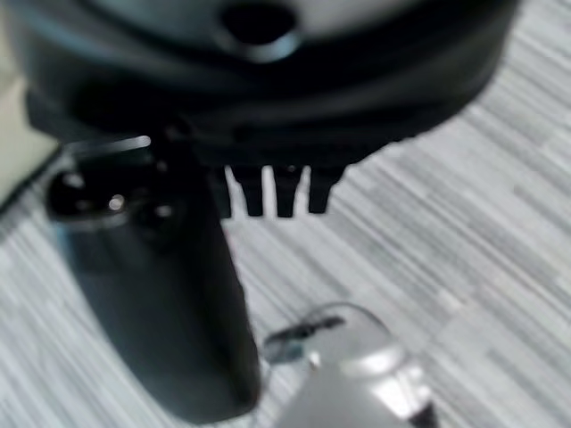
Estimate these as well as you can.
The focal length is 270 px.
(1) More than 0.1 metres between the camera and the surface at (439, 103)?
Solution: Nope
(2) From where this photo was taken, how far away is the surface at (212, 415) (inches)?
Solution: Approximately 4.5 inches
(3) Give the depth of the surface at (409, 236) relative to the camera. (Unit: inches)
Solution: Approximately 26.8 inches
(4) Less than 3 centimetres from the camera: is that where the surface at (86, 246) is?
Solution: Nope
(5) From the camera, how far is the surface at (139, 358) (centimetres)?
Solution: Approximately 7.8 centimetres
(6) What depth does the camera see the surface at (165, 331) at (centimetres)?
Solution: Approximately 7.4 centimetres
